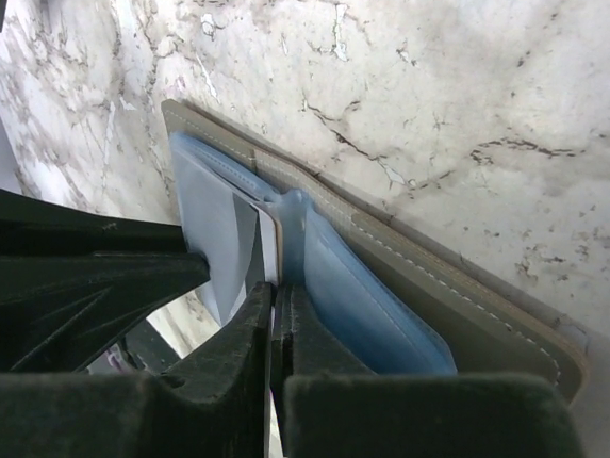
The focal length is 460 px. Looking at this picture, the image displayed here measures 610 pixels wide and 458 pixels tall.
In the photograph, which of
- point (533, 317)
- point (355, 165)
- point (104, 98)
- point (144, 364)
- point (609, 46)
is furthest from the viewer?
point (144, 364)

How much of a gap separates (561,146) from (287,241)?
0.253 ft

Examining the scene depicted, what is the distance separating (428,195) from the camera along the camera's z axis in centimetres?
10.1

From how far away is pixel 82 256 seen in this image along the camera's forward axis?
0.16 meters

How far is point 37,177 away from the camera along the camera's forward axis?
53.5cm

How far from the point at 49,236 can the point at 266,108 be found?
0.09 metres

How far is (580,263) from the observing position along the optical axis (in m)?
0.08

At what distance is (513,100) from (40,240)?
15.8cm

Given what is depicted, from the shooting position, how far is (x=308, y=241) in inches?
5.18

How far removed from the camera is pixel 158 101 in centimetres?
19.5

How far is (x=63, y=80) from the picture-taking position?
29.8 cm

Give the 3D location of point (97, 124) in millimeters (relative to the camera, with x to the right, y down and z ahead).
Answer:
(-124, -63, 274)

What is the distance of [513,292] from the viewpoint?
93mm

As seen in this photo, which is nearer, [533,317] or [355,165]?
[533,317]

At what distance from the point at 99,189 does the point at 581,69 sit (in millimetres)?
316

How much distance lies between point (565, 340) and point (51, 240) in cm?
16.2

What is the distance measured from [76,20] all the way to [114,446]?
26.2cm

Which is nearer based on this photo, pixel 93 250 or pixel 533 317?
pixel 533 317

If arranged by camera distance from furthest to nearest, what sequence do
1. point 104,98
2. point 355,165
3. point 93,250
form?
point 104,98 > point 93,250 > point 355,165

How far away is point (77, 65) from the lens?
0.869ft

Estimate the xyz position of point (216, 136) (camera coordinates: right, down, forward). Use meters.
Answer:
(-0.031, -0.032, 0.159)

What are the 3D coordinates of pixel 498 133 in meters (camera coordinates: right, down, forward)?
(0.035, -0.017, 0.084)

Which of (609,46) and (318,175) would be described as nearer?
(609,46)
